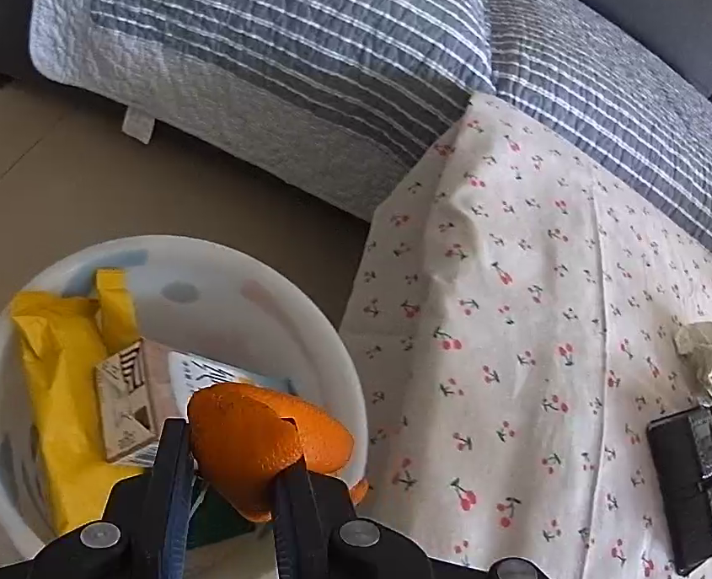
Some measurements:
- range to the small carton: 18.9 cm.
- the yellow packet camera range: 17.9 cm.
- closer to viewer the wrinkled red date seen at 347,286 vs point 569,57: No wrinkled red date visible.
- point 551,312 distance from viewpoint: 32.2 cm.
